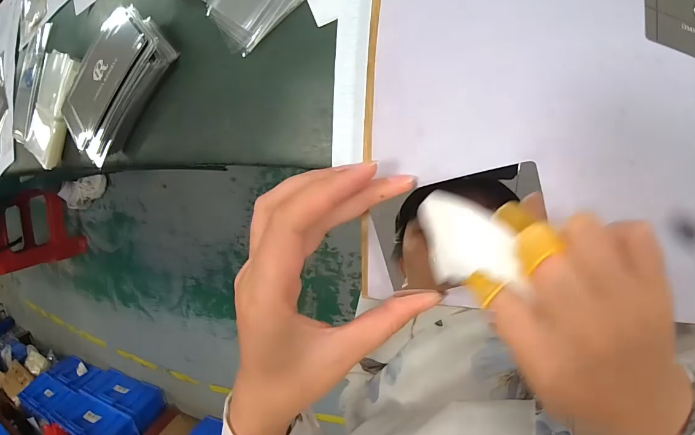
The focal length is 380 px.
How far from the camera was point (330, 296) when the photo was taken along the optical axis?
0.285m

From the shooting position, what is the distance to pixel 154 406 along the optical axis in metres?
1.307

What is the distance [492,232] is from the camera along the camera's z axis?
0.154 meters

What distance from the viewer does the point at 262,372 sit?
0.177m

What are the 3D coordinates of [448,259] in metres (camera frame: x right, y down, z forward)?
(0.046, 0.019, 0.166)

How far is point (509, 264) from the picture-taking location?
144 mm

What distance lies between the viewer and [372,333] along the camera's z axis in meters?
0.181

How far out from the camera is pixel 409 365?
0.315m

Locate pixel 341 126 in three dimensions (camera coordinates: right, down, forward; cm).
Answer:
(-0.4, -5.0, 20.5)

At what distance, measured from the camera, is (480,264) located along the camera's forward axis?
0.153 m

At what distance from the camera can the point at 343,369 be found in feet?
0.596
